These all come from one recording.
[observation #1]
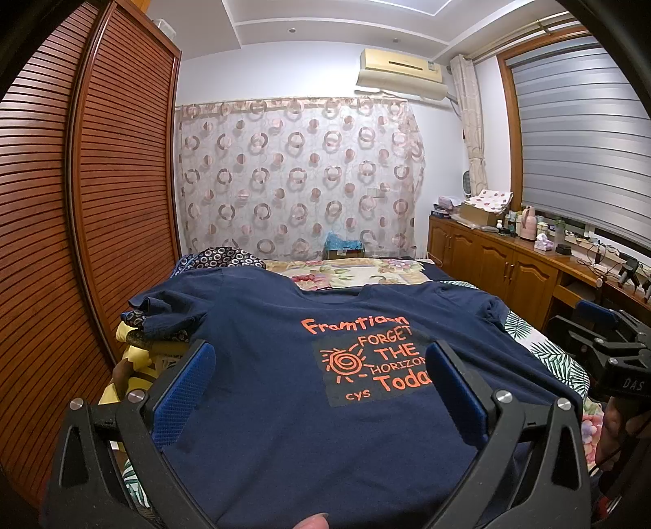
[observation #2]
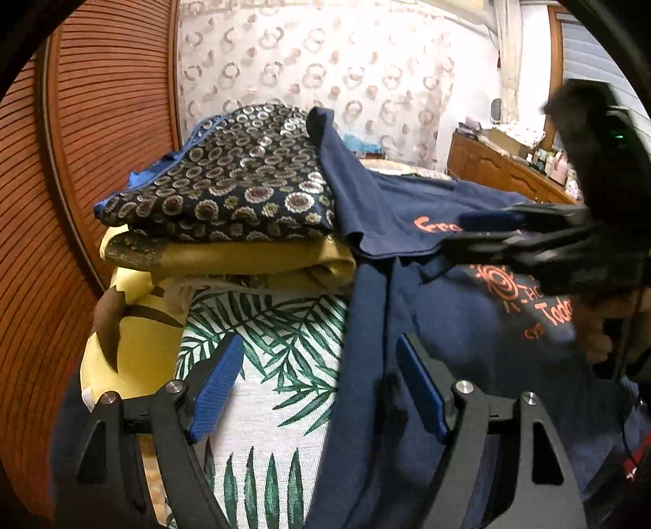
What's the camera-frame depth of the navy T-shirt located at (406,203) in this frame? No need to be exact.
Approximately 0.3 meters.

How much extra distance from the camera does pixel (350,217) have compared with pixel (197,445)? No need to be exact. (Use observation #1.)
Approximately 2.0 meters.

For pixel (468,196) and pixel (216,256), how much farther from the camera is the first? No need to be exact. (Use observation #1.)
Approximately 1.5 meters.

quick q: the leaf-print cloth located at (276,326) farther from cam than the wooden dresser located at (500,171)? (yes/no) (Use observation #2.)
No.

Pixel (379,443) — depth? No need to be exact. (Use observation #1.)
Approximately 0.2 meters.

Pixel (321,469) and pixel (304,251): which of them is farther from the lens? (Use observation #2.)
Pixel (304,251).

